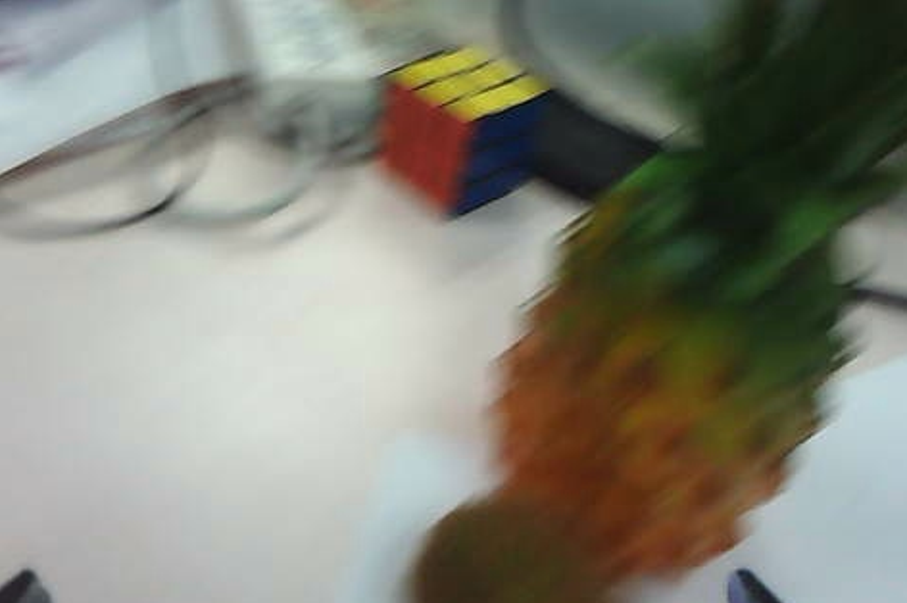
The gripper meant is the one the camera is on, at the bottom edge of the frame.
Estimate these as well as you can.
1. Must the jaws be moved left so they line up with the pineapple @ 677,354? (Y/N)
N
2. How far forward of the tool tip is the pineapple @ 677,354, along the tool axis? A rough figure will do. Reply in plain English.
The along-axis distance from the fingertips to the pineapple @ 677,354 works out to 12 centimetres.
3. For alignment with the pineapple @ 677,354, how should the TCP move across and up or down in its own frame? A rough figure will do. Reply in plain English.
In the end effector's frame, pointing the fingers straight at the pineapple @ 677,354 calls for a shift of 6 centimetres to the right and 6 centimetres down.
